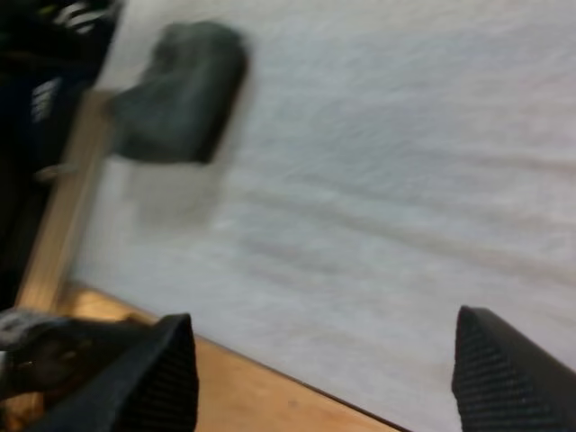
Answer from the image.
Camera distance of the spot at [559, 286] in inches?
12.4 inches
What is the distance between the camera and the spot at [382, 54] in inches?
16.2 inches
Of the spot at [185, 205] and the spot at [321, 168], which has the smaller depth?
the spot at [321, 168]
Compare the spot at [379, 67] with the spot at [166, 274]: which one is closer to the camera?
the spot at [379, 67]
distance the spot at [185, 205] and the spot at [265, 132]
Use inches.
4.8 inches
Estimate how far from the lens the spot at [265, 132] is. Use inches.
19.1 inches
